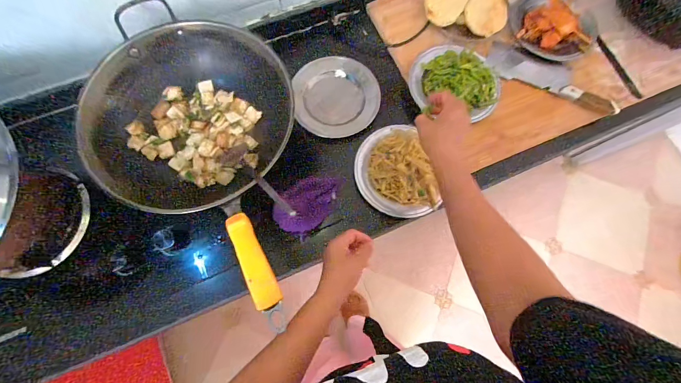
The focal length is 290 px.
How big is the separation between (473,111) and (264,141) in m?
0.49

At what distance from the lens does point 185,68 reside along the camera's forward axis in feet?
1.91

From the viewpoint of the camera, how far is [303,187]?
615mm

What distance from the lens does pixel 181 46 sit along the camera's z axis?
0.56 metres

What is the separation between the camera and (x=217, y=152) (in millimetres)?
562

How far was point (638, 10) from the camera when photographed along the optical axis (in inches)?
33.00

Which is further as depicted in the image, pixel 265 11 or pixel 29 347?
pixel 265 11

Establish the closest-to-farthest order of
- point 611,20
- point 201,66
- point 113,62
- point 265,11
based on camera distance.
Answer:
point 113,62 → point 201,66 → point 265,11 → point 611,20

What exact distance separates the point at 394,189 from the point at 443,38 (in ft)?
1.41

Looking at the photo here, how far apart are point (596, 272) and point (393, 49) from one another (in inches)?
64.79

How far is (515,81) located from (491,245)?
561mm

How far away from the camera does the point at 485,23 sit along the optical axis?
71.2 cm

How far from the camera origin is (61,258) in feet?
1.93

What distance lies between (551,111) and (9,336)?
1203 millimetres

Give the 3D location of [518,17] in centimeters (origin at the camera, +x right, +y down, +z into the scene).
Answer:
(48.2, -47.1, 79.3)

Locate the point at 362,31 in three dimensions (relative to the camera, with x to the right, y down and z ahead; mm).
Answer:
(56, -414, 758)

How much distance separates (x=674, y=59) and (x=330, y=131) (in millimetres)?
1012

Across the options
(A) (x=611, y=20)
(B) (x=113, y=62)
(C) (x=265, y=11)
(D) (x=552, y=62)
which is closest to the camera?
(B) (x=113, y=62)

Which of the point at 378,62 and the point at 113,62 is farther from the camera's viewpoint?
the point at 378,62

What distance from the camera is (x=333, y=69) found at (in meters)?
0.71

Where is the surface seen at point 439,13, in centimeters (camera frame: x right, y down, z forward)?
(25.3, -45.8, 75.2)

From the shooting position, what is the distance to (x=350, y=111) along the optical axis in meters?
0.69

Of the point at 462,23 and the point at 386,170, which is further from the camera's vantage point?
the point at 462,23
